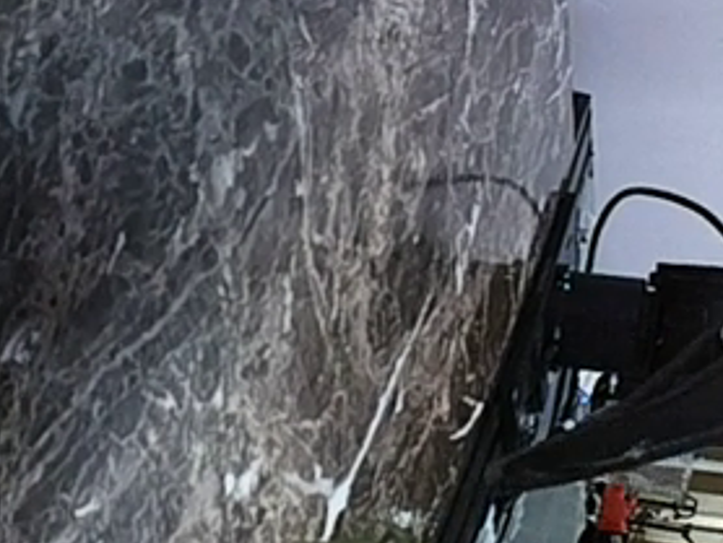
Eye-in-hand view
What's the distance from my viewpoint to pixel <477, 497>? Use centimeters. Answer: The estimated depth of pixel <477, 497> from the camera is 46.4 cm.
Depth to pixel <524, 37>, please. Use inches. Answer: From the viewpoint of this photo, pixel <524, 37> is 18.2 in away.
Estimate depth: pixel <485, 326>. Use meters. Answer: Pixel <485, 326> has a depth from the camera of 0.439 m.
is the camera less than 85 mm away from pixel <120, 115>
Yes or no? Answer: no
